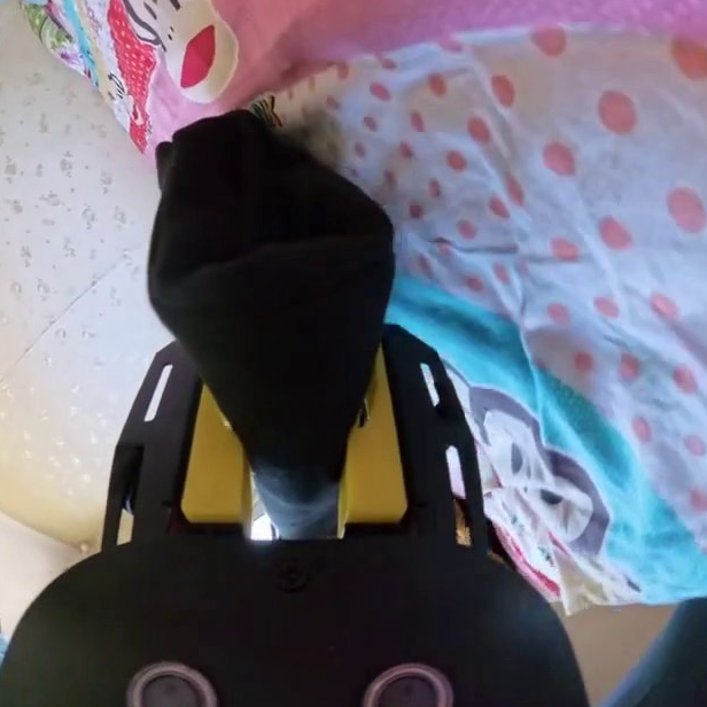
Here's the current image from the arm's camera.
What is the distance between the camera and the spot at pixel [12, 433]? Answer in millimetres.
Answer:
1048 mm.
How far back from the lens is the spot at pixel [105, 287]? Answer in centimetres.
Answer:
104.3 cm.
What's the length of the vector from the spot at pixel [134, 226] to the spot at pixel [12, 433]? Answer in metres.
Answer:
1.388 m.
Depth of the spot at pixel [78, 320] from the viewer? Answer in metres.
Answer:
1.025 m.
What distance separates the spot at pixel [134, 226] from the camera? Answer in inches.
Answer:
39.3 in.
